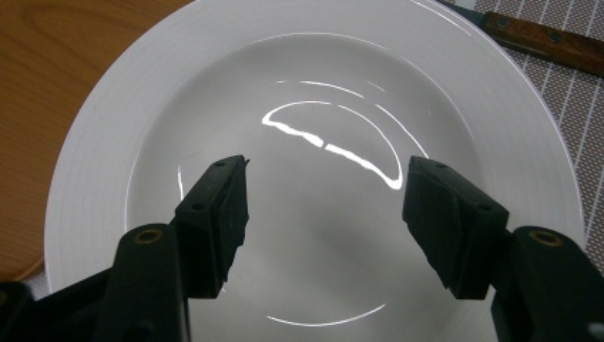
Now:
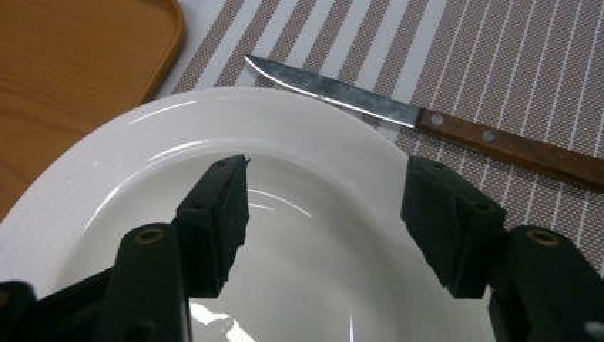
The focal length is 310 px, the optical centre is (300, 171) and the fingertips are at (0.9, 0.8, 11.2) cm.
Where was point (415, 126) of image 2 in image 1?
[481, 27]
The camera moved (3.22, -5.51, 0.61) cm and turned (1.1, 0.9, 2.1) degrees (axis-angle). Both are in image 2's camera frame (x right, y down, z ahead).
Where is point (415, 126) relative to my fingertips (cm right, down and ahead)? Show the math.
In image 1: (481, 27)
Lens distortion: small
With the camera's turn undone = (481, 27) rotated by (-1.1, -0.9, -2.1) degrees = (468, 29)
Parallax in y = 29 - 126 = -97 px
Pixels from centre = 29 - 171 = -142 px
Depth = (focal length * move down - pixels from centre * move ahead) / parallax = (310 * (-5.51) - (-142) * 0.61) / (-97) = (-1708.1 - (-86.62)) / (-97) = -1621.48 / (-97) = 16.7 cm
Right of the camera = (x - centre x) * depth / focal length = (415 - 300) * 16.7 / 310 = 6.2 cm
Down from the camera = (y - centre y) * depth / focal length = (126 - 171) * 16.7 / 310 = -2.4 cm
From the fingertips = (right, down, depth) - fingertips = (6.2, -2.4, 16.7) - (0.9, 0.8, 11.2) = (5.3, -3.2, 5.5) cm
Would closing now pinch that exact spot? no
